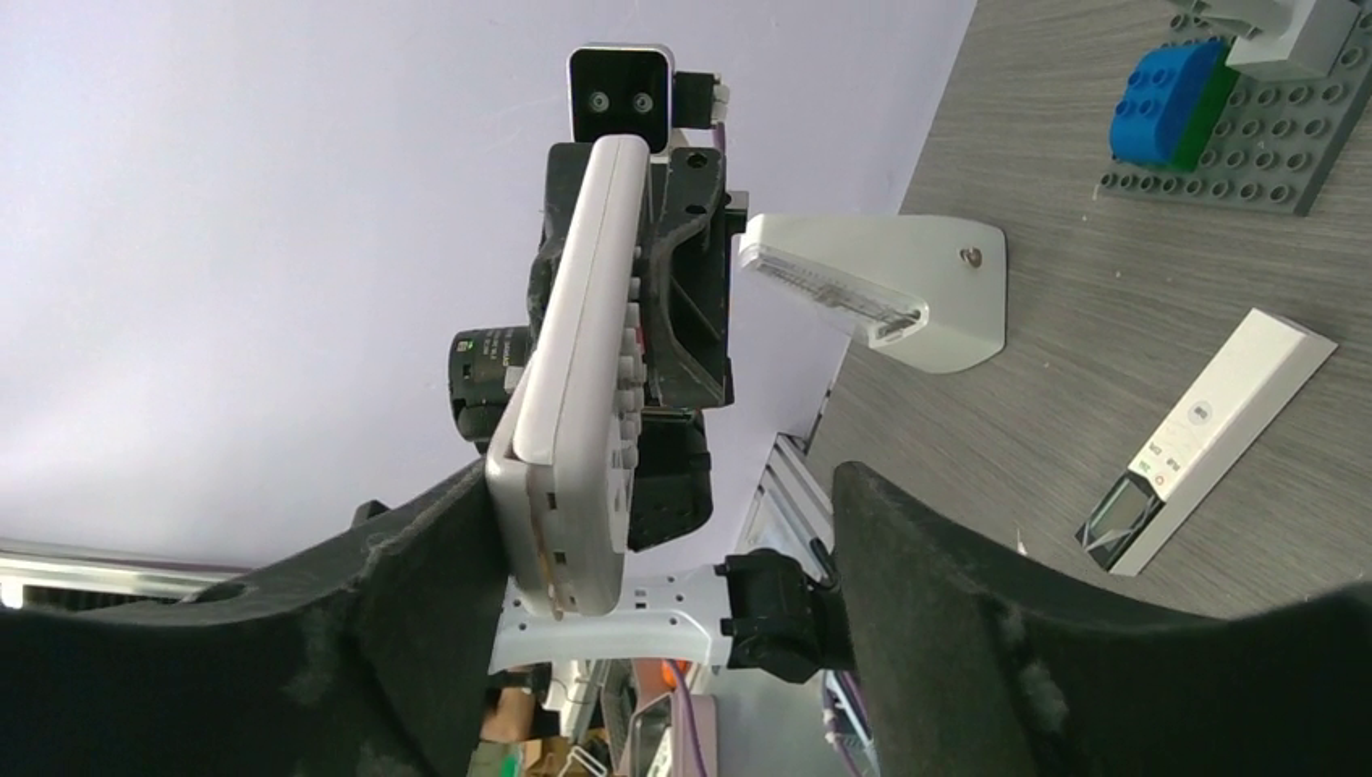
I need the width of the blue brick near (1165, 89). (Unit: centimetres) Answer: 3.9 cm
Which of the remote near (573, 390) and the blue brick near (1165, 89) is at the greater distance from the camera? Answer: the blue brick
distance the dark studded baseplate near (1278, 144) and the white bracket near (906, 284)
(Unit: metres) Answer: 0.218 m
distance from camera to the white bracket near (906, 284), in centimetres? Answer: 51.2 cm
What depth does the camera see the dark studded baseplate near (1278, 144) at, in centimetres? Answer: 35.1 cm
